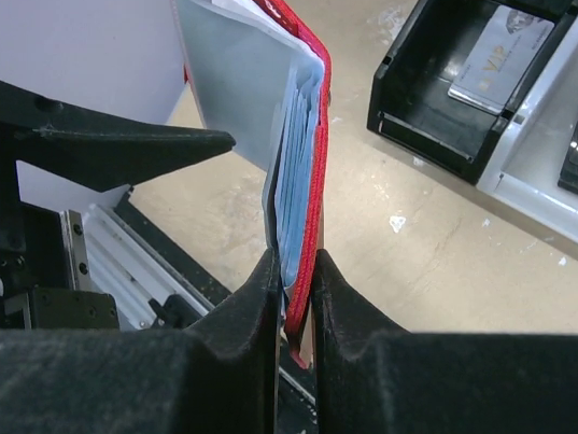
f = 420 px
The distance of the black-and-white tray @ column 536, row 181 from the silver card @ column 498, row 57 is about 12 cm.
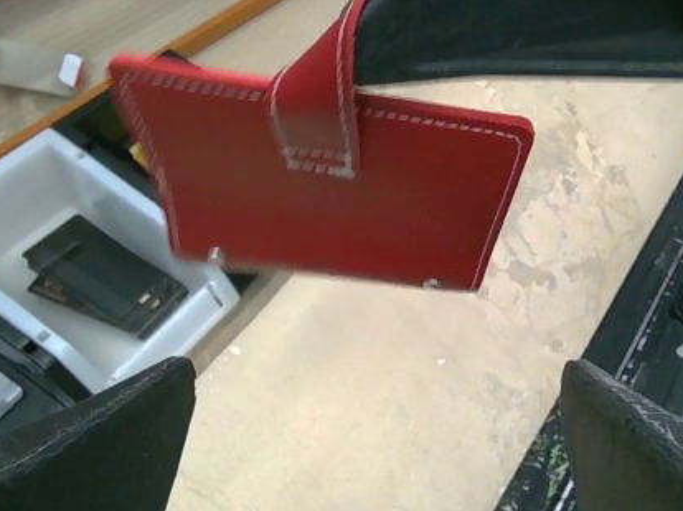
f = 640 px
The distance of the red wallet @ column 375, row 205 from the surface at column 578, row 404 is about 7 cm.
